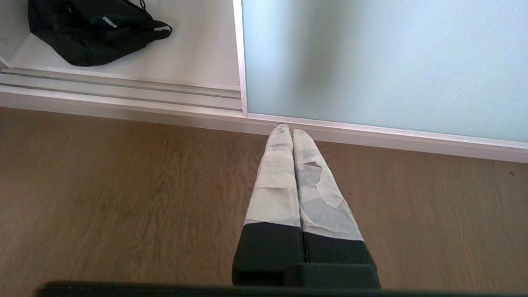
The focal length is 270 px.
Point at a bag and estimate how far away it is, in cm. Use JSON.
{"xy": [90, 31], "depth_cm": 76.7}
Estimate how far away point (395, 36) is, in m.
0.46
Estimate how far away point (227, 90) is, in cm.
78.3
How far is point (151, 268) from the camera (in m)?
0.64
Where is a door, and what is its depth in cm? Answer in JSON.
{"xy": [383, 62], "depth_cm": 51.7}
